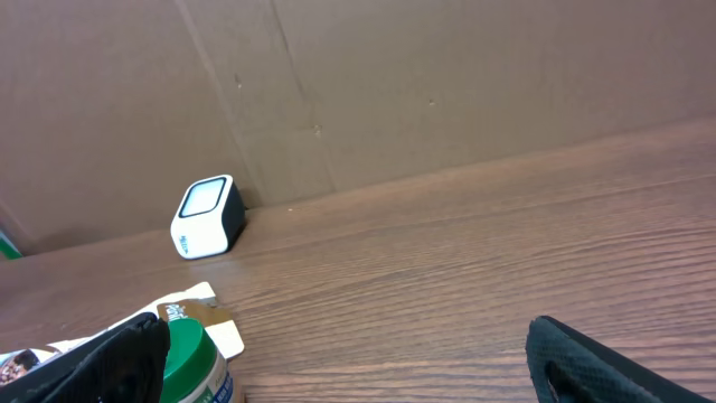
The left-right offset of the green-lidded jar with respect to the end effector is 11.1 cm to the left.
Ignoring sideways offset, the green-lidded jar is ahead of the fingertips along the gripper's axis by 10.6 cm.
